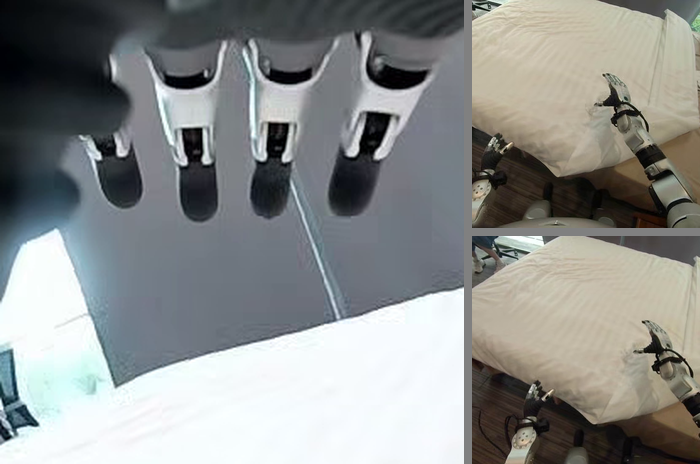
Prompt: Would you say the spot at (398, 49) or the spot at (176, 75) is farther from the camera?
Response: the spot at (176, 75)

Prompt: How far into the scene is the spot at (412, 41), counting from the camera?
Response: 118 mm

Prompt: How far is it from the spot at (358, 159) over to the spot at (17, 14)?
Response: 138 mm

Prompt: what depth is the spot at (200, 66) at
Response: 164 mm

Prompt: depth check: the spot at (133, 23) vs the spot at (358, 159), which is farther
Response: the spot at (358, 159)

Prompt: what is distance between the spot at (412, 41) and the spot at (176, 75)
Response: 70 mm

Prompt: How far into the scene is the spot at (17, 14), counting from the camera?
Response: 59 mm

